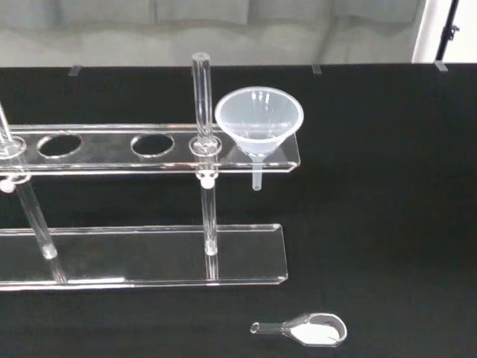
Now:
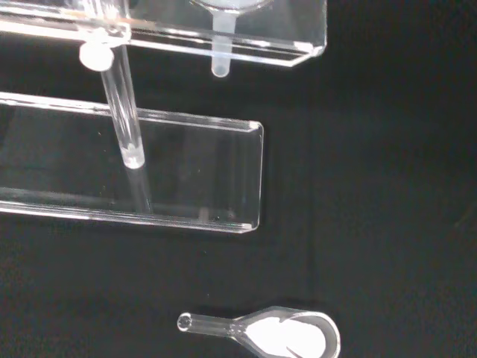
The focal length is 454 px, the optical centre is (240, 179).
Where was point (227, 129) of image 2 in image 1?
[261, 231]
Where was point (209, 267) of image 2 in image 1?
[263, 302]
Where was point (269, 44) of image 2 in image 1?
[276, 164]
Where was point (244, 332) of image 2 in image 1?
[289, 330]
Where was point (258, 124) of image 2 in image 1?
[278, 225]
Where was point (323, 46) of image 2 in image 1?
[299, 162]
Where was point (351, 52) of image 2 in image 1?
[326, 183]
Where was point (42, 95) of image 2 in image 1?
[154, 226]
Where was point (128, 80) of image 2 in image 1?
[213, 197]
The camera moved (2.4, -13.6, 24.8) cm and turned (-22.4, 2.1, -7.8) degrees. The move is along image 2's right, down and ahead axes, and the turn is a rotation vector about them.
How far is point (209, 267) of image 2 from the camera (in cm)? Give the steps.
Match in image 1: (263, 302)
Lens distortion: small
Corrected for the turn = (263, 302) rotated by (22.4, -2.1, 7.8) degrees = (241, 123)
Parallax in y = 123 - 267 = -144 px
Pixels from centre = 123 - 179 = -56 px
Depth = (focal length * move down - pixels from centre * move ahead) / parallax = (454 * (-13.6) - (-56) * 24.8) / (-144) = (-6174.4 - (-1388.8)) / (-144) = -4785.6 / (-144) = 33.2 cm
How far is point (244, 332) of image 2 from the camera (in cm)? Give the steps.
Match in image 1: (289, 330)
Lens distortion: small
Corrected for the turn = (289, 330) rotated by (22.4, -2.1, 7.8) degrees = (262, 151)
Parallax in y = 151 - 332 = -181 px
Pixels from centre = 151 - 179 = -28 px
Depth = (focal length * move down - pixels from centre * move ahead) / parallax = (454 * (-13.6) - (-28) * 24.8) / (-181) = (-6174.4 - (-694.4)) / (-181) = -5480 / (-181) = 30.3 cm
